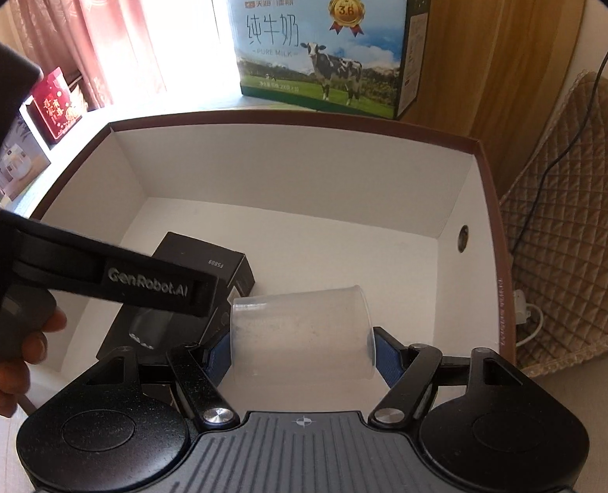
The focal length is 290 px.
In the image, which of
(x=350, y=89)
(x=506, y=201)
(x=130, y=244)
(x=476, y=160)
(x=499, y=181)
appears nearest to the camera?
(x=476, y=160)

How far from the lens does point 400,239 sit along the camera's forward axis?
0.26 metres

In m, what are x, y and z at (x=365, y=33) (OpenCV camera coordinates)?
(0.072, -0.251, 0.270)

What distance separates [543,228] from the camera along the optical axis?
0.42 m

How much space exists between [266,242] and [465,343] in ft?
0.62

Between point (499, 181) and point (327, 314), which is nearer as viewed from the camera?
point (327, 314)

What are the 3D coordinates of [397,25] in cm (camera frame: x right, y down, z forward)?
(10.2, -24.7, 24.3)

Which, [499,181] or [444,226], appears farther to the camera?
[499,181]

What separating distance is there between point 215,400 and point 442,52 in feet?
1.93

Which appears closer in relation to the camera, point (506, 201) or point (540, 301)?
point (540, 301)

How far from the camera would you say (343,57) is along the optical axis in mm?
312

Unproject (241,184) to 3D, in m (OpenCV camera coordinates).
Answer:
(-0.058, -0.059, 0.269)

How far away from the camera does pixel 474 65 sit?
1.326ft

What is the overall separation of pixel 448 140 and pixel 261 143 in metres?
0.14

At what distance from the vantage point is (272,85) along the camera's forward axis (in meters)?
0.41

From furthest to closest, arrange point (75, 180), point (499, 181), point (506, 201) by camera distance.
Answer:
point (499, 181) > point (506, 201) > point (75, 180)

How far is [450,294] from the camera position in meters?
0.19

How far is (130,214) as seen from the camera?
0.30m

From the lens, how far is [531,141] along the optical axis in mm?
500

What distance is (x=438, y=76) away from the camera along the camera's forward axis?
44.7 cm

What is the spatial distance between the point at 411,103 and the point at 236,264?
1.166 feet

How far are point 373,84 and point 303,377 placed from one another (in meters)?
0.34

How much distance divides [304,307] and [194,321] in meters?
0.10
